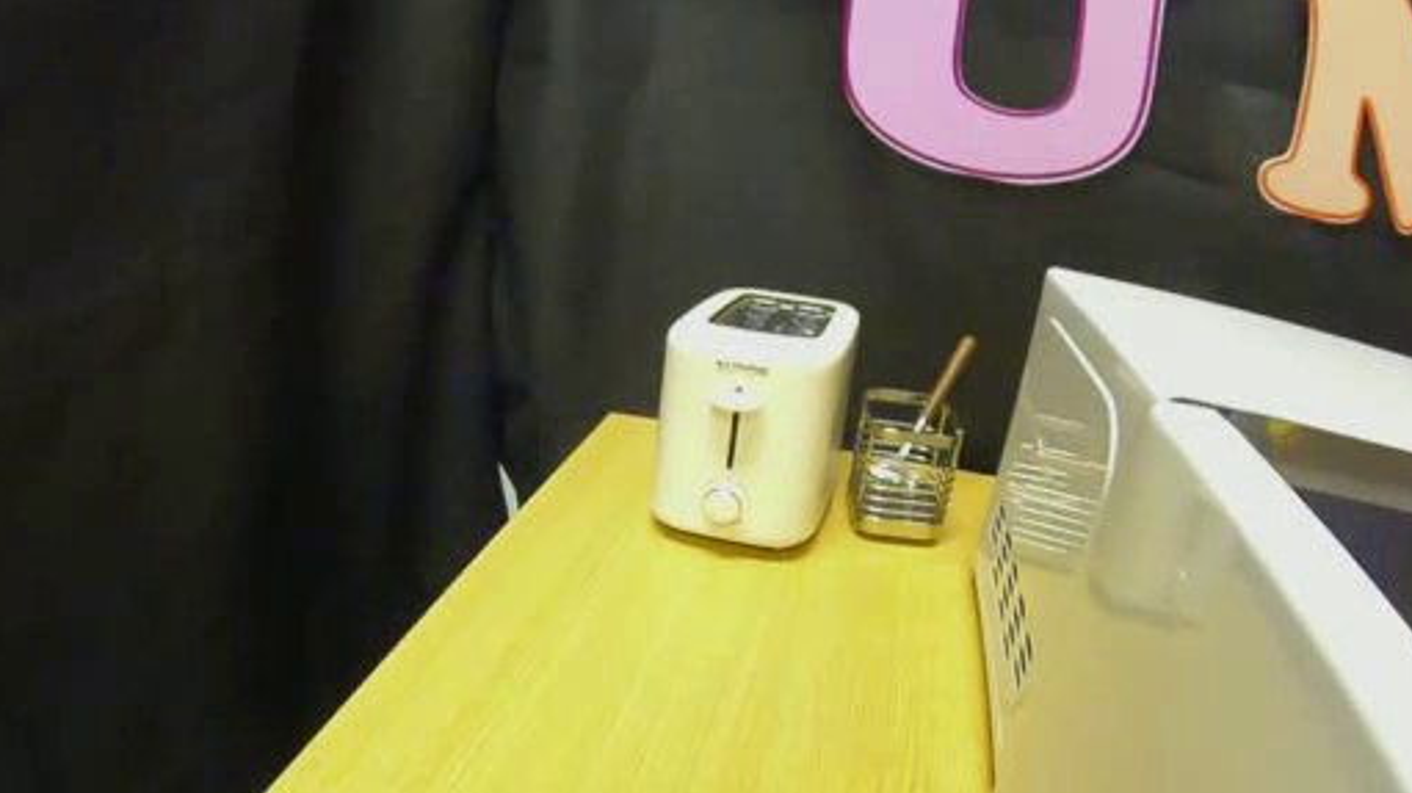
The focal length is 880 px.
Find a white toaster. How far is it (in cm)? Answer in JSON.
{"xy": [758, 344], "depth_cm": 57.8}
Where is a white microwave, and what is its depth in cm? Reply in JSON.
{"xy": [1300, 529], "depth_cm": 20.4}
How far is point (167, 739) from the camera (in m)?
0.539
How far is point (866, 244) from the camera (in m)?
0.756
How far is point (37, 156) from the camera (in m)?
0.349
